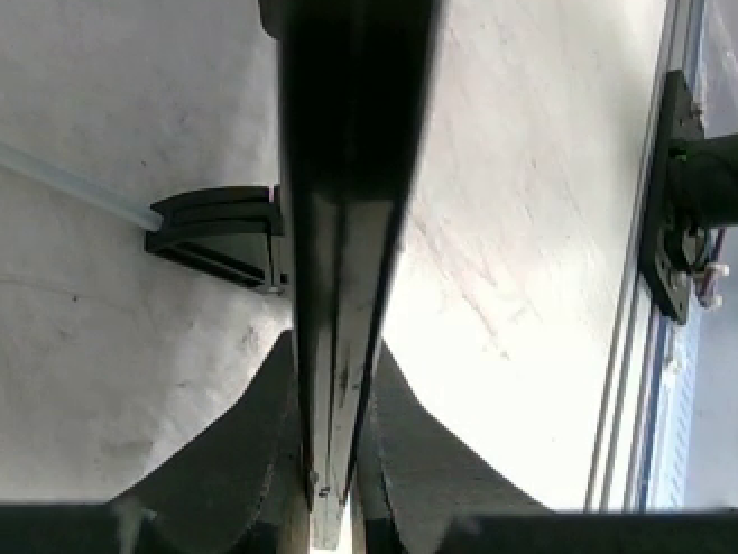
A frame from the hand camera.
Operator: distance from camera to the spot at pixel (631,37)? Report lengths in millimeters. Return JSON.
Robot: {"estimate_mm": 587}
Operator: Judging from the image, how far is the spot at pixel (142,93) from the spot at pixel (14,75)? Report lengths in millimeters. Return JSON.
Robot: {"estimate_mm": 37}
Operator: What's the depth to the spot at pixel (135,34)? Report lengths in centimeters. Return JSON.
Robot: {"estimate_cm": 22.2}
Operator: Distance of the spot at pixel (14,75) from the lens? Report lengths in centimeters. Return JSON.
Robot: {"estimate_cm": 19.1}
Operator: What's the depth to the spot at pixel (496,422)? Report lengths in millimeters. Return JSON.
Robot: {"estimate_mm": 371}
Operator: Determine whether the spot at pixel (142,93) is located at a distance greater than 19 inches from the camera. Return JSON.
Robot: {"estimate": false}
